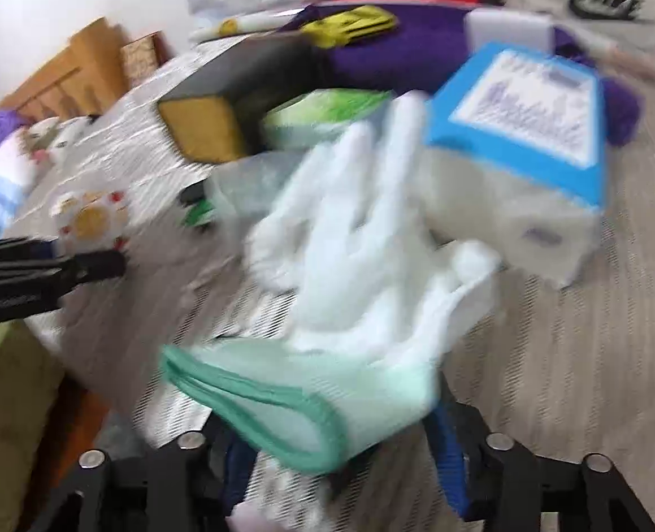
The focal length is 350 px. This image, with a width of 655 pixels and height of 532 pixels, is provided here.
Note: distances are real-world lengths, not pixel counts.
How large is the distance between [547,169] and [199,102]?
0.668 feet

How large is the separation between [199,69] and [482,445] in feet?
0.964

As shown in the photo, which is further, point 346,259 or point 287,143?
point 287,143

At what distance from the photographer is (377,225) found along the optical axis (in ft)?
0.429

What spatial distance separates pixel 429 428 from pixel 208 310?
127 mm

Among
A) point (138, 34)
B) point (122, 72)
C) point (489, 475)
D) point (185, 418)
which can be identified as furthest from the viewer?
point (122, 72)

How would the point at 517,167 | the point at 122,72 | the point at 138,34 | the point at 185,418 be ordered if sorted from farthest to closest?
the point at 122,72 > the point at 138,34 > the point at 185,418 > the point at 517,167

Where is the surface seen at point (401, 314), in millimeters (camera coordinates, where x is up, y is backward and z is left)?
(-17, -122, -26)

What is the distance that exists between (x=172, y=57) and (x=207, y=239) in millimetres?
877

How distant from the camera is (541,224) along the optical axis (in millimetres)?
123

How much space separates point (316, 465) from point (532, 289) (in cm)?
13.0

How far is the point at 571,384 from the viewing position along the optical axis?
0.388 feet

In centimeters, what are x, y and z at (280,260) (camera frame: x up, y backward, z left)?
(0.2, -16.1, 2.2)

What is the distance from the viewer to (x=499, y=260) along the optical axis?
0.516 ft

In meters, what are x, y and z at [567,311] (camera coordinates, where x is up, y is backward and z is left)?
(-0.020, -0.136, -0.114)

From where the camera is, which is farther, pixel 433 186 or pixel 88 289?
pixel 88 289

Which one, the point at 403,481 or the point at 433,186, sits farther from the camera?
the point at 433,186

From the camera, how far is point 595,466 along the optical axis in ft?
0.181

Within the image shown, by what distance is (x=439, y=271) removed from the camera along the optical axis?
0.131m

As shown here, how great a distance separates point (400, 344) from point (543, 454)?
0.261 feet

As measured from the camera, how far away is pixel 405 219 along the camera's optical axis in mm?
132

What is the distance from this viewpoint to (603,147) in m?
0.116

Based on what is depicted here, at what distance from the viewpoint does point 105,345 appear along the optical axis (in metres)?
0.177
